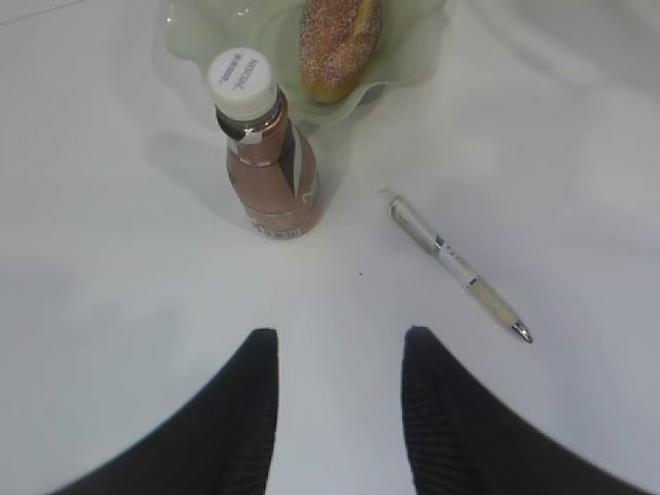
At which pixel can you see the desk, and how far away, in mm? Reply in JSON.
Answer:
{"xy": [578, 155], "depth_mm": 392}

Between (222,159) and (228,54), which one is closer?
(228,54)

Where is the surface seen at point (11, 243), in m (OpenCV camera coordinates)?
(-0.246, 0.010, 0.396)

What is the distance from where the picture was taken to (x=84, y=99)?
438 millimetres

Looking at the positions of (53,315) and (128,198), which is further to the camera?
(128,198)

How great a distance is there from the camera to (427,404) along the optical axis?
0.10 meters

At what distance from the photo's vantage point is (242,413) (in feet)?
0.27

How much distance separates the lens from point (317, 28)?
37.8 centimetres

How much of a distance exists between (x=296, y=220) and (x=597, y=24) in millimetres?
314

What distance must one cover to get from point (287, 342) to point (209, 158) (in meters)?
0.16

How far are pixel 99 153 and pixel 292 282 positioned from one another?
0.20m

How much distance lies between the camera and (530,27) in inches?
17.23

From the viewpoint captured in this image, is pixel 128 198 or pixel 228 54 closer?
pixel 228 54

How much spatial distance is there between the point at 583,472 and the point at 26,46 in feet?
1.77

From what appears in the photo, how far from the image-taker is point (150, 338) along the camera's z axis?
0.36 meters

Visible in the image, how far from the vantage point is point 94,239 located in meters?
0.39

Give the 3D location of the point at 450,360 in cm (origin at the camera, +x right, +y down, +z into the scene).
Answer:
(2.4, 2.6, 10.1)

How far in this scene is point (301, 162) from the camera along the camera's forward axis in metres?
0.30
